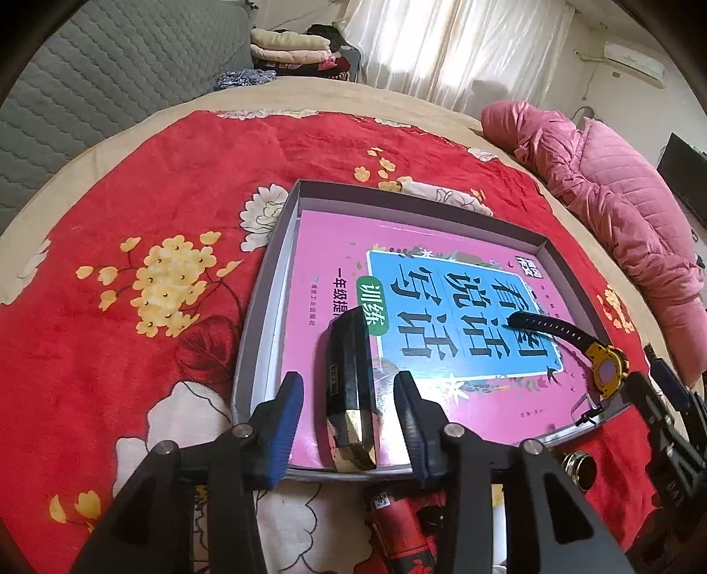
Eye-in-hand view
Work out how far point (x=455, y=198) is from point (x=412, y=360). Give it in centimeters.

I get 23.6 centimeters.

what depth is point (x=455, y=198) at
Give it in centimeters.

29.7 centimeters, roughly.

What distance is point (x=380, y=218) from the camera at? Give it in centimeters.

24.9 centimeters from the camera.

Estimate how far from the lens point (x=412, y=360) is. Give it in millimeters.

Maybe 160 millimeters.

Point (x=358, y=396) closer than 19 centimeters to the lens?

Yes

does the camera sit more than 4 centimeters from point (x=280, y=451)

Yes

